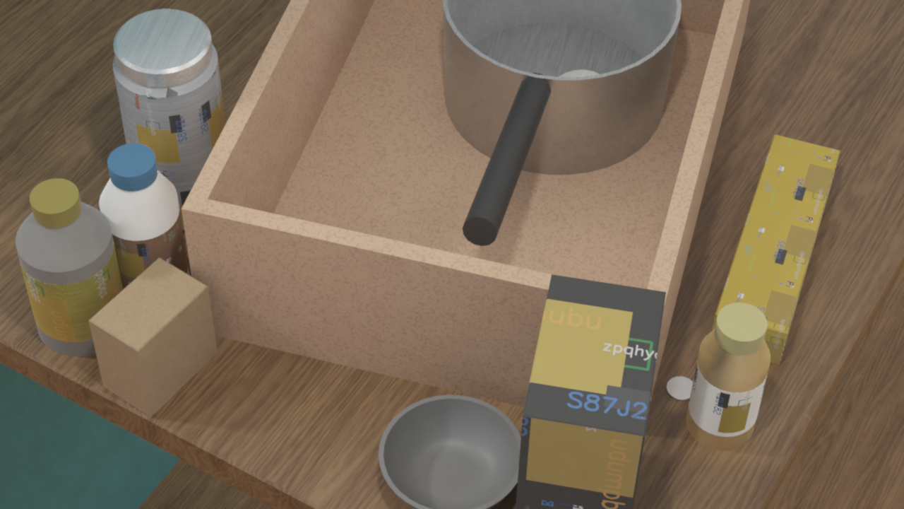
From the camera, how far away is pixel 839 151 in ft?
4.042

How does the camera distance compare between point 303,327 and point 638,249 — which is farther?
point 638,249

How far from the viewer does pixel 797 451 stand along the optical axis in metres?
1.126

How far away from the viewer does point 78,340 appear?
1131 millimetres

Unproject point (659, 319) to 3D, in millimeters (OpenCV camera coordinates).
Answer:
(115, 36, 962)

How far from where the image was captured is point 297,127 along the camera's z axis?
1240 millimetres

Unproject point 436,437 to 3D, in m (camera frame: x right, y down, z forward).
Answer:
(-0.010, 0.115, 1.096)

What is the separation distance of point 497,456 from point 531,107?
236 millimetres

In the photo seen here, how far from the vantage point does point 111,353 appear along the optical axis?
42.75 inches

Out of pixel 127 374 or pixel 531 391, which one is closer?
pixel 531 391

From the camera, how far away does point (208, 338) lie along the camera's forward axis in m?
1.127

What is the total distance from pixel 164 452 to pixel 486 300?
1.050 m

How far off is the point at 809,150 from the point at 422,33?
0.317 m

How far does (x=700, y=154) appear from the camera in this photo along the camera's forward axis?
3.630 feet

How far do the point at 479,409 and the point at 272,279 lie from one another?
0.154 metres

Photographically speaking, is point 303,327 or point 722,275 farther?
point 722,275

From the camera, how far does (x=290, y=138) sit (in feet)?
4.029
